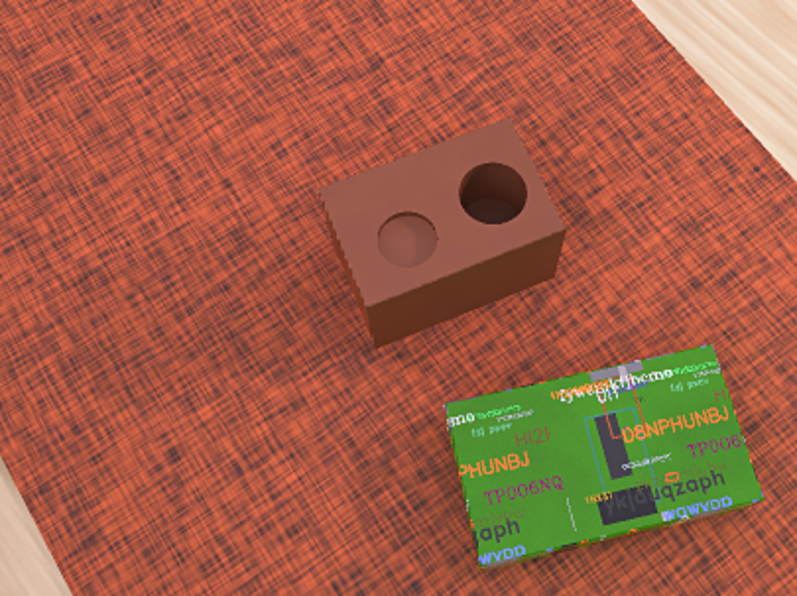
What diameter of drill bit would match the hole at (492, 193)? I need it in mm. 29
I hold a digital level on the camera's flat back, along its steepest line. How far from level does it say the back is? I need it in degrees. 20
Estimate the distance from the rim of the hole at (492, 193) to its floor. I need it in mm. 35
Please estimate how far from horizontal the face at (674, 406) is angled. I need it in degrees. 0
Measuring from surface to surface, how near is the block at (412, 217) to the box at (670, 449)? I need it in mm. 40
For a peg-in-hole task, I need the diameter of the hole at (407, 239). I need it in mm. 25
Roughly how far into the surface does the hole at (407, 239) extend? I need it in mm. 4
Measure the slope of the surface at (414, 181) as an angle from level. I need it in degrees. 0
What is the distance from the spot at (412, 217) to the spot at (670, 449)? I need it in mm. 143
